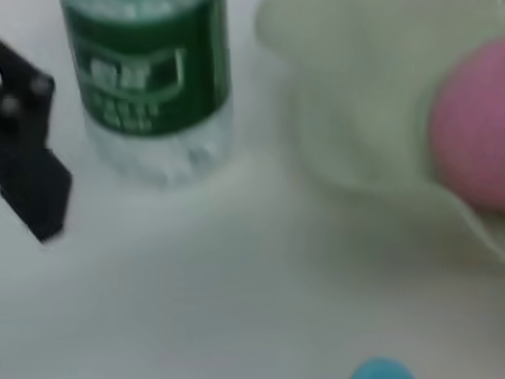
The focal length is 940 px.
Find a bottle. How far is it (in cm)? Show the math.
Pixel: (149, 21)
Opposite edges: (64, 20), (225, 12)
Span in the image = sqrt((225 - 64)^2 + (20 - 12)^2) = 161 px
Physical span ≈ 5.6 cm
Distance from the camera = focal length * physical span / span in the image = 940 * 5.6 / 161 = 32.7 cm
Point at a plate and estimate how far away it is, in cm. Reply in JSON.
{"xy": [365, 52], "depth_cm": 39.1}
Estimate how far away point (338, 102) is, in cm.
36.4
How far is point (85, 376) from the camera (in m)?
0.32
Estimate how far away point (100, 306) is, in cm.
34.2
